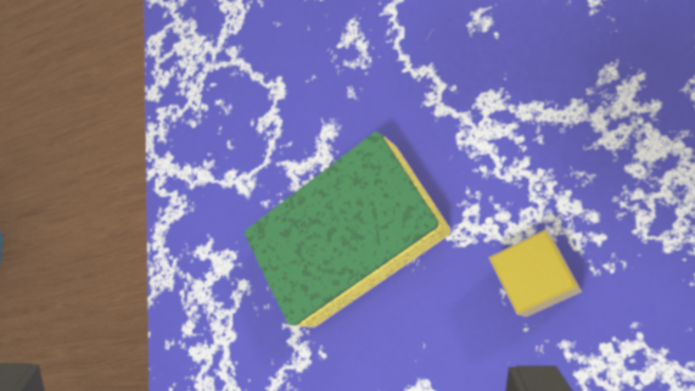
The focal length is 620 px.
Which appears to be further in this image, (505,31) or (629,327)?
(505,31)

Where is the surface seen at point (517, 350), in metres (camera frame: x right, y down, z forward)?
(0.092, 0.083, 0.334)

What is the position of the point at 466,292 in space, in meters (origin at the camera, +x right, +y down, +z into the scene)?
(0.068, 0.055, 0.353)

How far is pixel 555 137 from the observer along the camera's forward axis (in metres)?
0.351

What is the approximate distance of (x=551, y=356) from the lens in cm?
32.7

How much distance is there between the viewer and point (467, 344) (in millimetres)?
346

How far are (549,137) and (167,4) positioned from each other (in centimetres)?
32.9

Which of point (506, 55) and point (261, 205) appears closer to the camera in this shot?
point (506, 55)

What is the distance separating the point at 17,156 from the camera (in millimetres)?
1520

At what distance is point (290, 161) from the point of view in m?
0.422

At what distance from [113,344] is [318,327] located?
1016 mm

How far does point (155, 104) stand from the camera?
487 mm

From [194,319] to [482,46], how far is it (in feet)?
0.864

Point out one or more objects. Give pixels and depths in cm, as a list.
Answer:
- cube (534,274): 30.9 cm
- sponge (345,232): 35.8 cm

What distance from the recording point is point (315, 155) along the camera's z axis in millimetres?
414

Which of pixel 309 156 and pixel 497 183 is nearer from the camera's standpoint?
pixel 497 183

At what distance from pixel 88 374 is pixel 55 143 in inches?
22.08

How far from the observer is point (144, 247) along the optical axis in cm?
128.5
